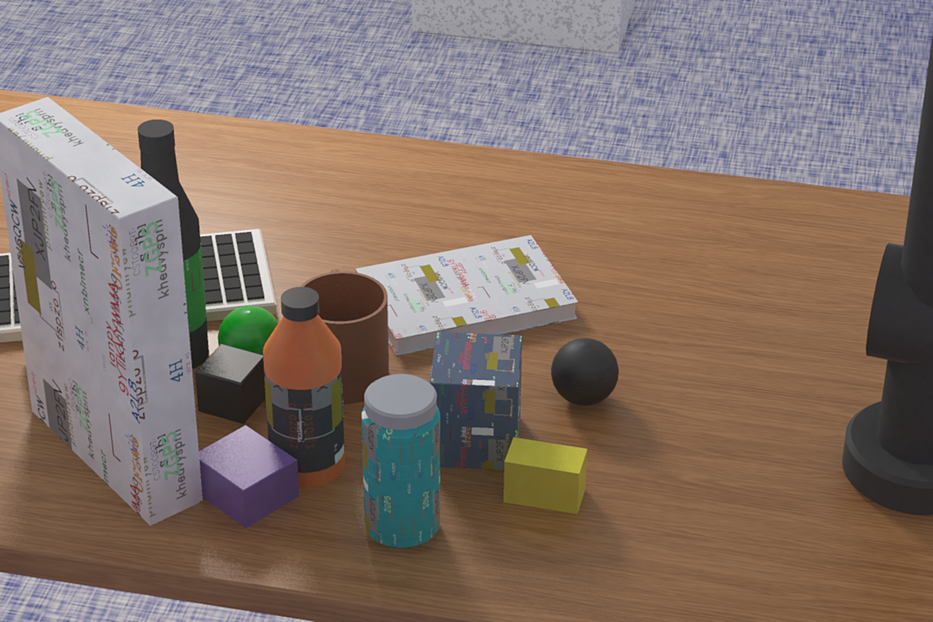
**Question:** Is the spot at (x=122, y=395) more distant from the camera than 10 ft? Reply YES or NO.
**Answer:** NO

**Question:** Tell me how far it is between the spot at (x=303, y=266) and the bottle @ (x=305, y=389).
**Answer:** approx 1.1 ft

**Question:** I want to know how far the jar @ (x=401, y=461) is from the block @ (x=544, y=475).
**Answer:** Looks like 0.5 ft.

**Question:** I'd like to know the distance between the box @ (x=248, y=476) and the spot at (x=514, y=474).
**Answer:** That's roughly 0.7 ft.

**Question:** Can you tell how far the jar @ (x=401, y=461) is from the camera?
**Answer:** I'd estimate 5.4 ft.

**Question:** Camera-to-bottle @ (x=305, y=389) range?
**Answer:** Estimated at 5.6 ft.

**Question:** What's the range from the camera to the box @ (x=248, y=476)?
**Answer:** Roughly 5.6 ft from the viewpoint.

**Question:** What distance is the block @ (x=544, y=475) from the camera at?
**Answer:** 5.7 ft.

